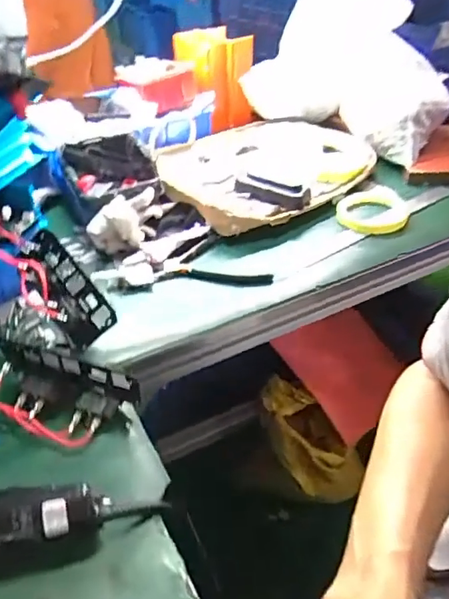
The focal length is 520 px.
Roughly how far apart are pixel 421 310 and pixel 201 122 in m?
0.620

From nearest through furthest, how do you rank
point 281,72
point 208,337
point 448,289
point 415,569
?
point 415,569 → point 208,337 → point 281,72 → point 448,289

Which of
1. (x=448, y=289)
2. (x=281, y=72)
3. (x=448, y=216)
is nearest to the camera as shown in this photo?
(x=448, y=216)

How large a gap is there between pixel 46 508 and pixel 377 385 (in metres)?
0.919

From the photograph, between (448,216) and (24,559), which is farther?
(448,216)

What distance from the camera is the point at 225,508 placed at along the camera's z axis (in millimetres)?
1199

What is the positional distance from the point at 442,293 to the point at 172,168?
0.669m

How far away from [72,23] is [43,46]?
4.22 inches

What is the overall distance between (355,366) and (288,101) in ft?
1.904

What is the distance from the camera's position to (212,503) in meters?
1.200

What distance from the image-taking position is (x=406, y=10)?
892mm

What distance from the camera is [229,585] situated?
3.773 ft

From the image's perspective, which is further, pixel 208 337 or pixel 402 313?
pixel 402 313

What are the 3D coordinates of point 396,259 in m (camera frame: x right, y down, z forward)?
(0.209, -0.049, 0.651)

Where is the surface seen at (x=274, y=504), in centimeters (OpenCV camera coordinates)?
(11.3, 46.4, 119.8)

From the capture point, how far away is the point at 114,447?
465 mm

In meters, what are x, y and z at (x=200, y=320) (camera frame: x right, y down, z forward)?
(-0.029, 0.025, 0.622)

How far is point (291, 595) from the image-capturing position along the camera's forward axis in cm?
114.2

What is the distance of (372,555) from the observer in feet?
1.015

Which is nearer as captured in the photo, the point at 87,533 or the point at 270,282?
the point at 87,533

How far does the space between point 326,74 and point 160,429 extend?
795 millimetres

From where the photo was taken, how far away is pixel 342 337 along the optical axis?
45.69 inches

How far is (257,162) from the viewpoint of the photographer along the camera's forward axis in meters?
0.828
